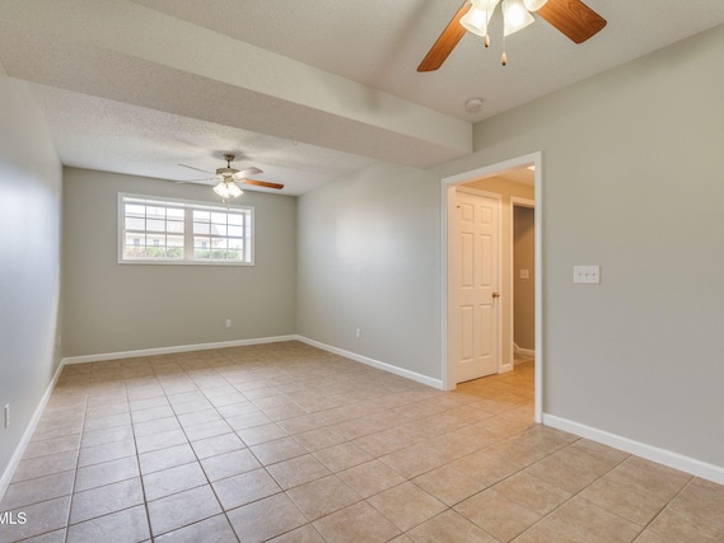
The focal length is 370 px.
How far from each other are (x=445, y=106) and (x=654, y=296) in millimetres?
2132

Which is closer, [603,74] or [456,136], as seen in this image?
[603,74]

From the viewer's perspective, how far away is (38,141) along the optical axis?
3.13 m

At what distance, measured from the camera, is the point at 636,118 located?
2.46m

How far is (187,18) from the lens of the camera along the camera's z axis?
2120 millimetres

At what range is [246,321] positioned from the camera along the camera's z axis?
632cm

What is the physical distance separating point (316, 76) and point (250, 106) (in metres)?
0.51

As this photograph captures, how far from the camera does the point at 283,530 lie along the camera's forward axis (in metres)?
1.74

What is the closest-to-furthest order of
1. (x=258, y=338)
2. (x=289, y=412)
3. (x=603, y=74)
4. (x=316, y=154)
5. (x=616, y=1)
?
(x=616, y=1), (x=603, y=74), (x=289, y=412), (x=316, y=154), (x=258, y=338)

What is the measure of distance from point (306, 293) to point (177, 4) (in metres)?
4.82

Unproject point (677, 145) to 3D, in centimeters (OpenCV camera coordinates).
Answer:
(196, -78, 228)

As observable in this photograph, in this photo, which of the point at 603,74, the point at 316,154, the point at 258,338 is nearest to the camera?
the point at 603,74

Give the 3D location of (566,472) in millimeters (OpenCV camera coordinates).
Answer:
(1249, 1227, 2244)

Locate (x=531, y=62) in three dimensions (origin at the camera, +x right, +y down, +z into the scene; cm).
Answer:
(116, -143, 253)

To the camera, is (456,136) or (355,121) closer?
(355,121)

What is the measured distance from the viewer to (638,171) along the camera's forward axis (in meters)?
2.45

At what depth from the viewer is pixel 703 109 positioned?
7.17ft

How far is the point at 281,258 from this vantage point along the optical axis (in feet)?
22.0

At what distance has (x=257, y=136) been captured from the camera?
12.4ft

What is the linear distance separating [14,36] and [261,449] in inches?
107

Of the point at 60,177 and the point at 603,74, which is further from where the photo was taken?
the point at 60,177

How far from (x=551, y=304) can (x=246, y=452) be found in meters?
2.52

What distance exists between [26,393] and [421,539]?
288 centimetres
